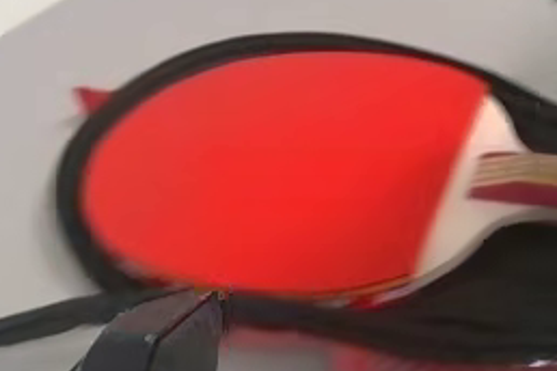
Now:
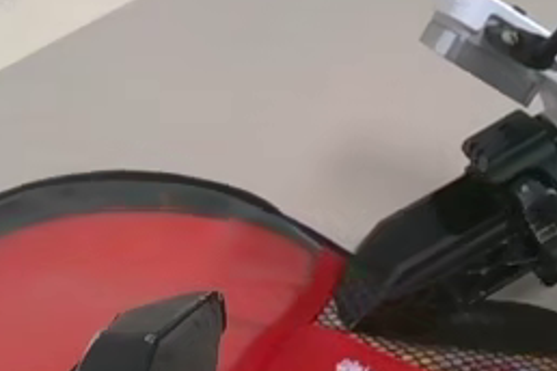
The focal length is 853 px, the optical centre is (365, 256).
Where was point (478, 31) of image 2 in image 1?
moved
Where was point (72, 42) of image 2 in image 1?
out of view
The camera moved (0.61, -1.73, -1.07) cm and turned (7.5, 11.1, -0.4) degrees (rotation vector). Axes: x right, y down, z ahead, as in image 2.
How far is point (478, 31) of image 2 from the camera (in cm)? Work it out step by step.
Same point in image 1: it moved, so can't triangulate
Estimated depth ≈ 29.9 cm
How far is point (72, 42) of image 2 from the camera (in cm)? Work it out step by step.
Same point in image 1: out of view, so can't triangulate
Estimated depth ≈ 58.3 cm
